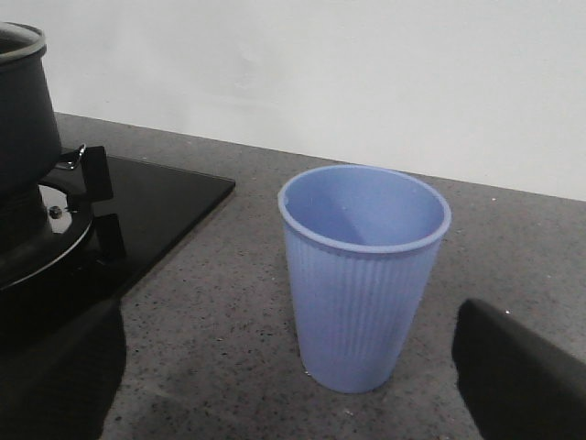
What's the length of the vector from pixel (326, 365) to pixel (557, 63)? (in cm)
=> Around 34.3cm, point to point.
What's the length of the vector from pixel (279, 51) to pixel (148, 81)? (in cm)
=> Around 17.6cm, point to point.
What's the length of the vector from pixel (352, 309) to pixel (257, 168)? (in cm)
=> Around 30.7cm, point to point.
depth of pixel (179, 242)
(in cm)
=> Maybe 37.1cm.
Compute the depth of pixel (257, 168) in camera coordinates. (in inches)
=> About 19.3in.
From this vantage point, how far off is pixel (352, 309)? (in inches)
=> 8.0in or so.
